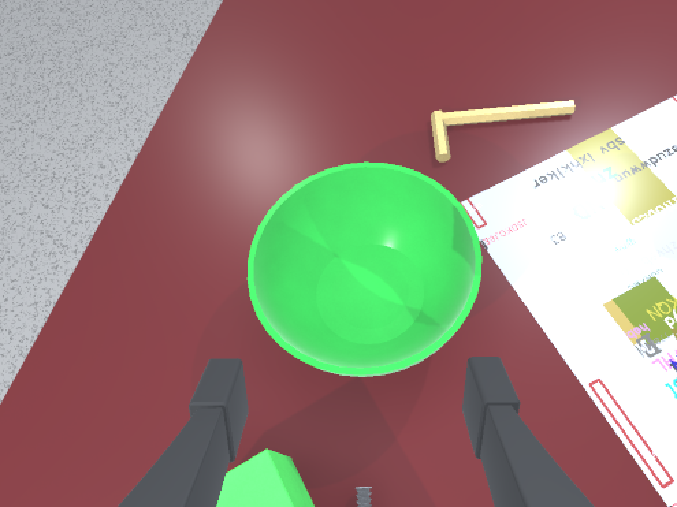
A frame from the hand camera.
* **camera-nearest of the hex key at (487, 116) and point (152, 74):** The hex key at (487, 116)
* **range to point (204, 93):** 36.0 cm
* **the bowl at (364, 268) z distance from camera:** 27.9 cm
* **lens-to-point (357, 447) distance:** 24.1 cm
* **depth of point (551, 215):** 28.2 cm
